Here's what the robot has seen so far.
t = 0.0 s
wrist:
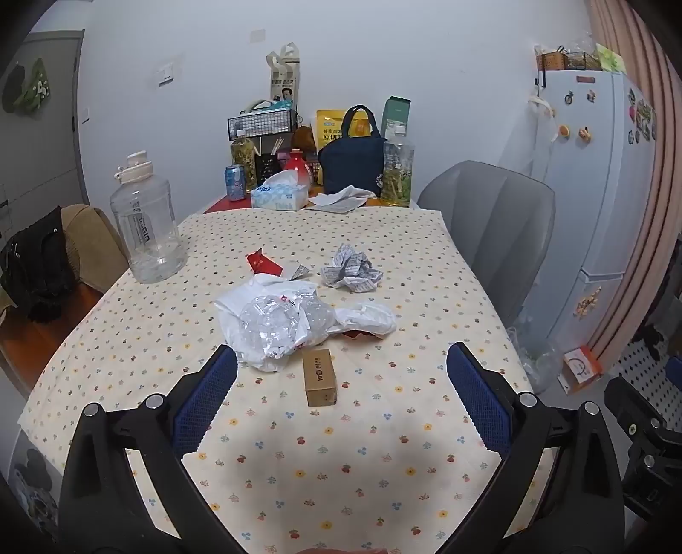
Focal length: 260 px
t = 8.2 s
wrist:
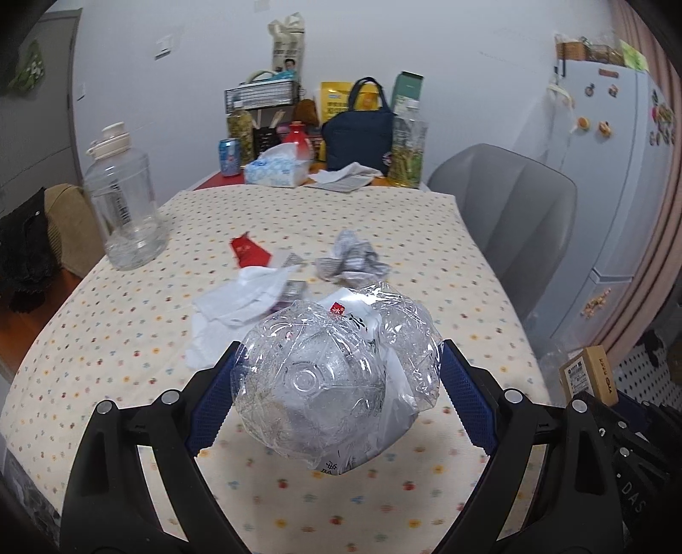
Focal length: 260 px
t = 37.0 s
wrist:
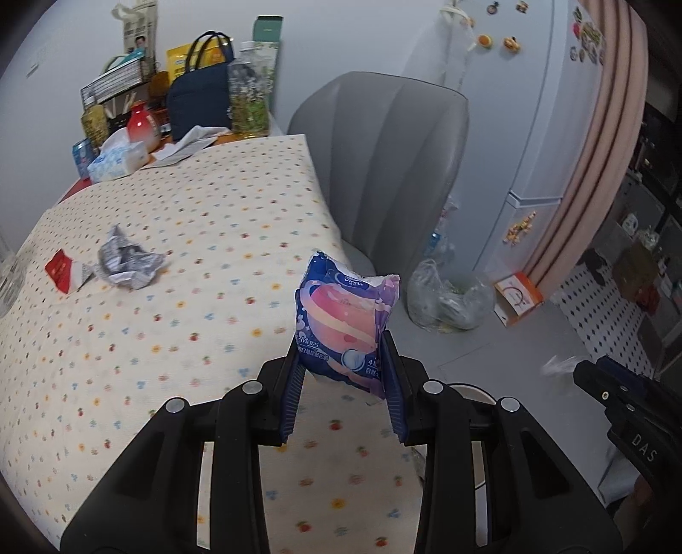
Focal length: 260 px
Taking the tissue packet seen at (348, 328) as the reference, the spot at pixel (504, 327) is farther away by 94.4 centimeters.
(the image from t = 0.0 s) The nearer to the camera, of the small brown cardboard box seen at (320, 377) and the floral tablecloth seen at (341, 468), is the floral tablecloth.
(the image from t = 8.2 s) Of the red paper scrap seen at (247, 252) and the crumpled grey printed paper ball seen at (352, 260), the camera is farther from the red paper scrap.
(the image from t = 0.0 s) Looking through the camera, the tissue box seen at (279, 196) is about 63.7 centimeters away.
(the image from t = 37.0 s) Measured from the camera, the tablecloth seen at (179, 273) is 22.2 centimeters away.
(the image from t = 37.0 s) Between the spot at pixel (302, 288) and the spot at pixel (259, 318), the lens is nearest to the spot at pixel (302, 288).
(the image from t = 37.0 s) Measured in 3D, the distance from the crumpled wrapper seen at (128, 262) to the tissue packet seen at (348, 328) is 21.3 centimeters.
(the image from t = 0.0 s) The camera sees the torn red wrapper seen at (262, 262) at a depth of 41.5 centimeters.
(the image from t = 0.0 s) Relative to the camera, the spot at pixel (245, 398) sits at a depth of 22.1 centimeters.
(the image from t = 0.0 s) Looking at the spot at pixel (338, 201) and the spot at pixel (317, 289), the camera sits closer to the spot at pixel (317, 289).
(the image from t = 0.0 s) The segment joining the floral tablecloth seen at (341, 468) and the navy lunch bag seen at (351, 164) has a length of 73.9 centimeters.
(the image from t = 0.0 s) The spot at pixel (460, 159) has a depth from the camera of 101.6 centimeters.
